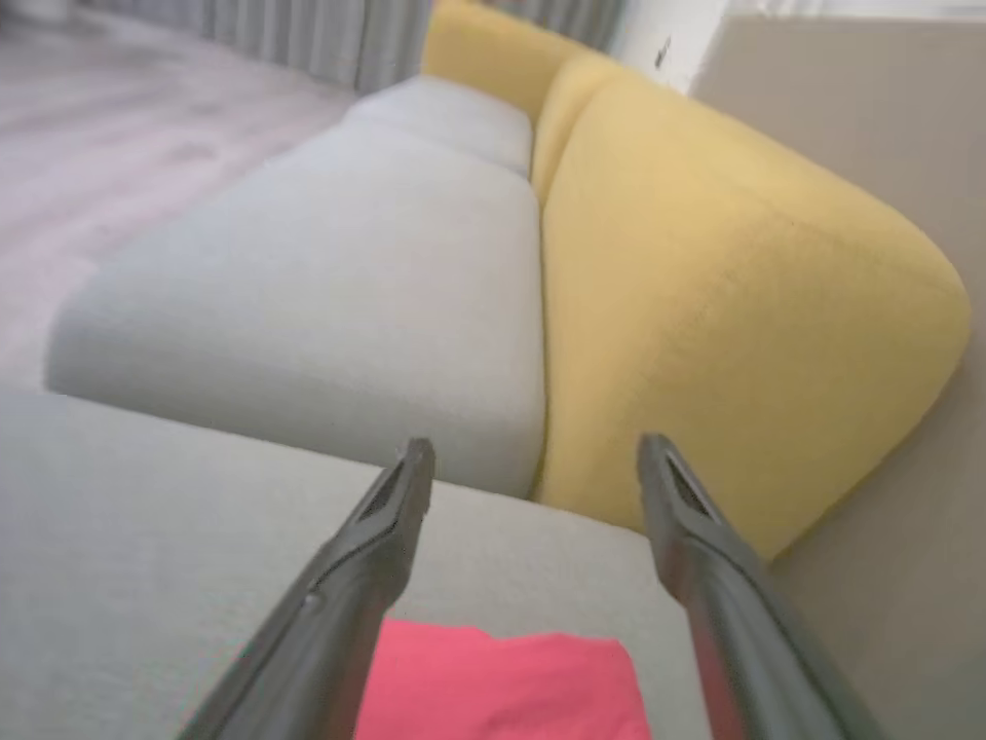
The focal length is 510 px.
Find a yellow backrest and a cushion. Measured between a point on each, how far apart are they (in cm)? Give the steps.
Yellow backrest: pixel (757, 304), depth: about 42.4 cm
Cushion: pixel (314, 320), depth: about 58.7 cm
Offset in the image plane: about 44.0 cm
Depth offset = 58.7 - 42.4 = 16.3 cm
Straight-line distance = sqrt(offset in the image plane^2 + depth offset^2) = sqrt(44.0^2 + 16.3^2) = 46.9 cm
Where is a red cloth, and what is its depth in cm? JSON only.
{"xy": [465, 685], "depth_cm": 25.1}
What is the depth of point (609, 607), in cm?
40.9
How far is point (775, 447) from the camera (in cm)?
50.4
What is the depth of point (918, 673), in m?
0.465
